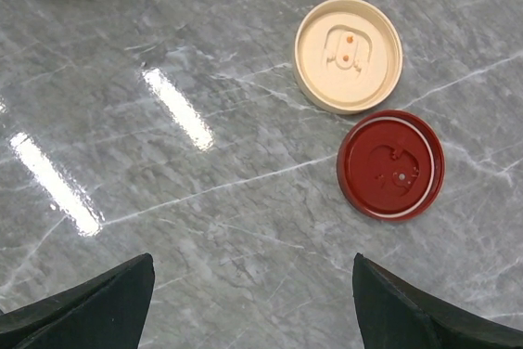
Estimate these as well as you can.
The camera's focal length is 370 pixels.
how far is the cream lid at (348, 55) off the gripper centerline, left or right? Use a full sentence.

The lateral offset of the cream lid at (348, 55) from the gripper fingertips is 9.3 centimeters right.

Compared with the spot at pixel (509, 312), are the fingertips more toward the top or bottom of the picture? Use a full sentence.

The fingertips are closer to the top edge than the spot at pixel (509, 312).

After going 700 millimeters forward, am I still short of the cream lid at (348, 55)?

No.

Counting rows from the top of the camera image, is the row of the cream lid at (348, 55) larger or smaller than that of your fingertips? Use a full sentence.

The row number is smaller for the cream lid at (348, 55).

